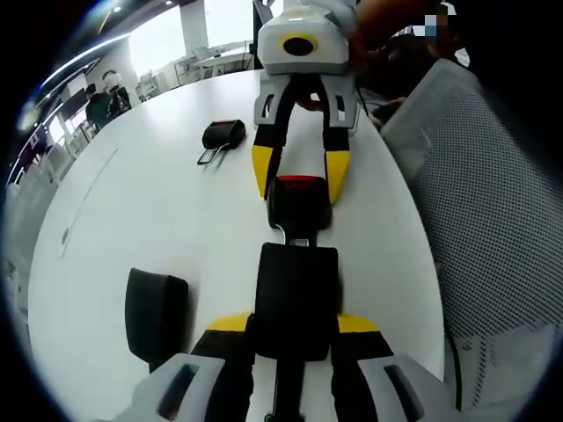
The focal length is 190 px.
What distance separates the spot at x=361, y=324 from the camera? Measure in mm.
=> 84 mm
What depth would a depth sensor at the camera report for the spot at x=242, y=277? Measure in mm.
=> 138 mm
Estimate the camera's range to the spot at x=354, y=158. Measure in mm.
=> 207 mm
